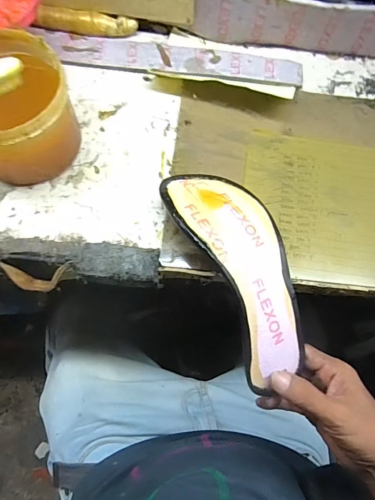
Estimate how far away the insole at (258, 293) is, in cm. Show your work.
Edge pixels: (201, 175), (296, 374)
True size ≈ 21.5 cm
Apparent size = √((296 - 201)² + (374 - 175)²) = 221 px
Focal length ≈ 360 px
Depth = focal length × true size / apparent size = 360 × 21.5 / 221 = 35.0 cm
